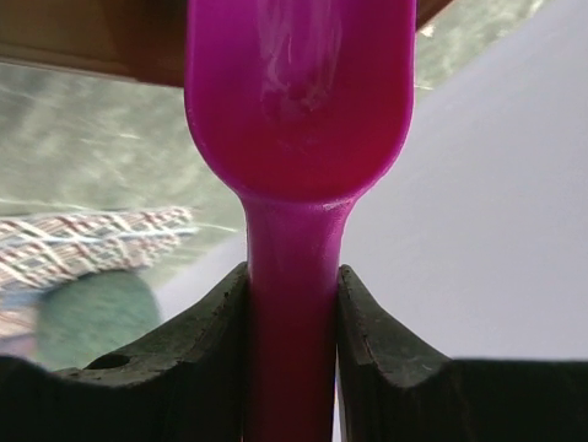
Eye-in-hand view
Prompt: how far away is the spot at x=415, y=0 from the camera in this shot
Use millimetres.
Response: 105 mm

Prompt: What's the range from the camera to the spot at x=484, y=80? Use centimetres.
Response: 38.7 cm

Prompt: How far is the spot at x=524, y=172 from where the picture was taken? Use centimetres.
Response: 37.0 cm

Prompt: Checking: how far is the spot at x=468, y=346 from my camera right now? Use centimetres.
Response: 39.5 cm

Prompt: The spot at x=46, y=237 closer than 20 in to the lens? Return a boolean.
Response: true

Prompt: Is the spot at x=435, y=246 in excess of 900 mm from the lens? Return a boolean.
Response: false

